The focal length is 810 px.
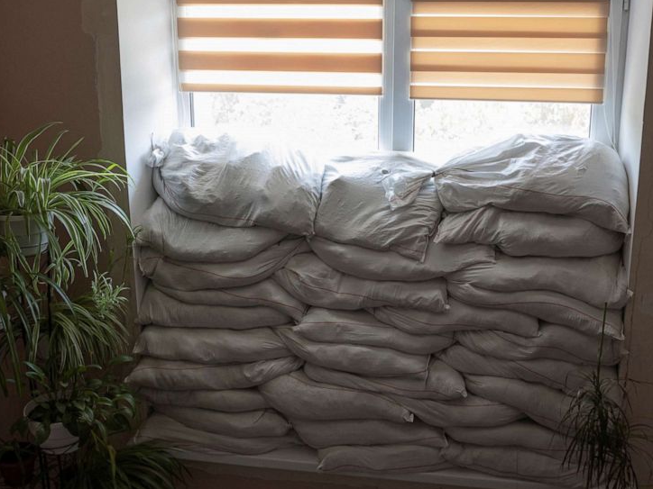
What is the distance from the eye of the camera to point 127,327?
2.88 meters

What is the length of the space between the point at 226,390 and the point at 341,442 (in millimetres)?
434

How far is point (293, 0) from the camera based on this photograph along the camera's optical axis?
115 inches

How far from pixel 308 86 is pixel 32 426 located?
4.92ft

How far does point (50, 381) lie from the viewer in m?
2.46

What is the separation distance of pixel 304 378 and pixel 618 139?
1.38 m

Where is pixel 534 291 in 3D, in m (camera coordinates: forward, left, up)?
(2.53, -0.66, -0.15)

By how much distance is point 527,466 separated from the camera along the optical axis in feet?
8.64

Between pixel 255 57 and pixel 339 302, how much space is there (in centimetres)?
100

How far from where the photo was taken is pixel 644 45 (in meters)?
2.42

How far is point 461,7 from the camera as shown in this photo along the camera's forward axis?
111 inches

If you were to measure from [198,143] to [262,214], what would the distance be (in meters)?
0.45

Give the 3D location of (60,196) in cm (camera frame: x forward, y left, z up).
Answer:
(231, 75, 14)

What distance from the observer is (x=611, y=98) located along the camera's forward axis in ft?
9.17

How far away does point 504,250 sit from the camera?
257 centimetres

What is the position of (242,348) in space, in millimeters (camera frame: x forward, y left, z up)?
(2728, 283, -348)

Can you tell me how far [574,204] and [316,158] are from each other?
0.94m

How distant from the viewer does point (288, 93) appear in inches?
119
